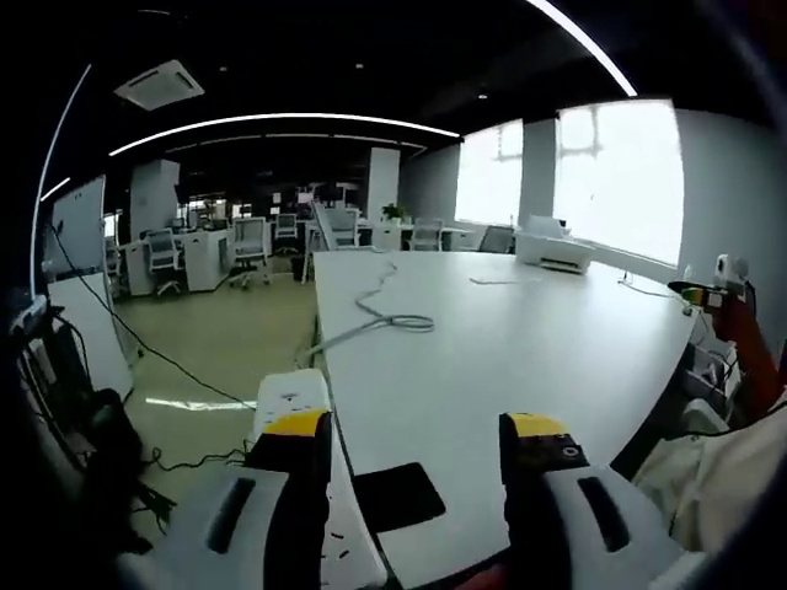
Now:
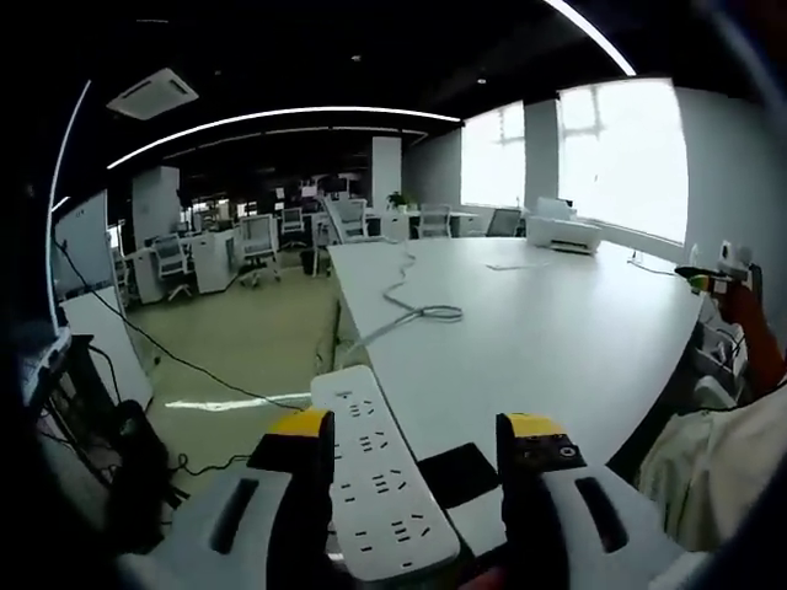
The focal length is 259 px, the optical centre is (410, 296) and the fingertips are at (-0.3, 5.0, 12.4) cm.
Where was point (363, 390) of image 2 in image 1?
[310, 394]
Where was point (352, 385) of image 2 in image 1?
[300, 388]
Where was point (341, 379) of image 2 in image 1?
[290, 380]
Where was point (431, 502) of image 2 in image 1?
[357, 522]
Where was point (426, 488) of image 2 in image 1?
[355, 506]
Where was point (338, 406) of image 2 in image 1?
[283, 408]
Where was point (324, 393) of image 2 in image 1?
[271, 394]
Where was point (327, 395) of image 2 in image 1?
[274, 396]
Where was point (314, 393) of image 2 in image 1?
[261, 394]
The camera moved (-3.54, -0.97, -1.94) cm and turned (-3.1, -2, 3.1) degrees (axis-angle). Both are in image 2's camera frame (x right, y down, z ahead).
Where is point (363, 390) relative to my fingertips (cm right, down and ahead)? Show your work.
Match in image 1: (310, 394)
Lens distortion: too large to triangulate
Depth ≈ 25.2 cm
Right of the camera ≈ -4.8 cm
Down from the camera ≈ 9.7 cm
Offset = (right, down, depth) − fingertips = (-4.8, 9.7, 25.2) − (-0.3, 5.0, 12.4) = (-4.5, 4.7, 12.8) cm
Would the fingertips close on that exact spot? no
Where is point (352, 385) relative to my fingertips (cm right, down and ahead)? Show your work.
Match in image 1: (300, 388)
Lens distortion: too large to triangulate
Depth ≈ 25.8 cm
Right of the camera ≈ -6.1 cm
Down from the camera ≈ 9.5 cm
Offset = (right, down, depth) − fingertips = (-6.1, 9.5, 25.8) − (-0.3, 5.0, 12.4) = (-5.8, 4.5, 13.4) cm
Would the fingertips close on that exact spot? no
